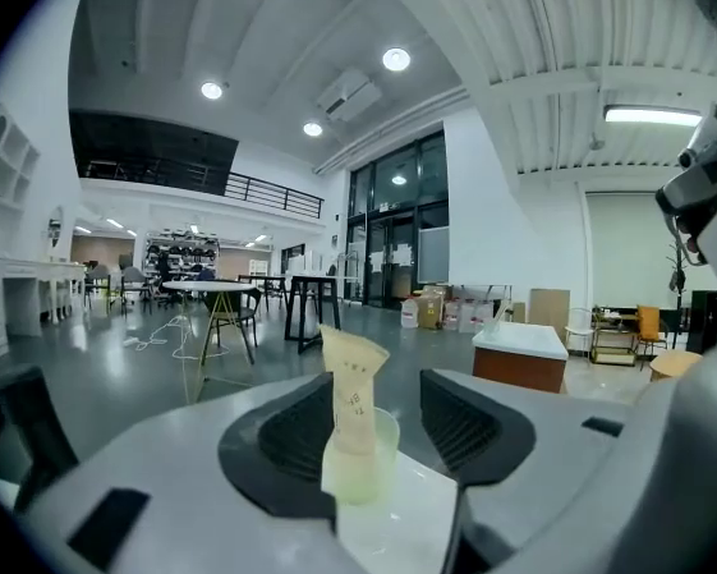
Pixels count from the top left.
Looking at this photo, what's the depth of the spot at pixel <382, 224>?
Answer:
5.20 meters
What is the depth value of the spot at pixel <407, 251>?
Answer:
4.59 meters
What depth does the camera see the spot at pixel <280, 333> at?
Answer:
2.50 meters
Can you tell how far the spot at pixel <377, 205> is from the camera?
Answer:
5.48 meters
